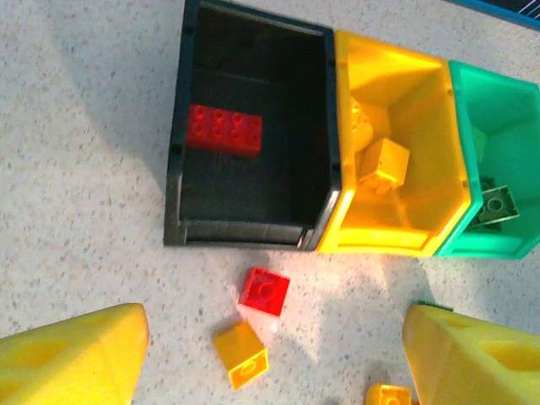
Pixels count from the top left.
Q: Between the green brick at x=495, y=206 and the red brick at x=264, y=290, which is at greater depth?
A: The green brick, by depth.
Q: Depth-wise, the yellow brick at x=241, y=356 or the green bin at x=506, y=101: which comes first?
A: The yellow brick sits closer.
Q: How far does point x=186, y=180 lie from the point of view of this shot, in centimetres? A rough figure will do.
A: Somewhere near 28 centimetres.
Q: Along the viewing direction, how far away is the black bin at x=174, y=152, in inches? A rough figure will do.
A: Close to 8 inches.
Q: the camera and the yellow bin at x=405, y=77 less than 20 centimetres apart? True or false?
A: false
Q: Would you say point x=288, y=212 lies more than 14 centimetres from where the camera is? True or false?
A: true
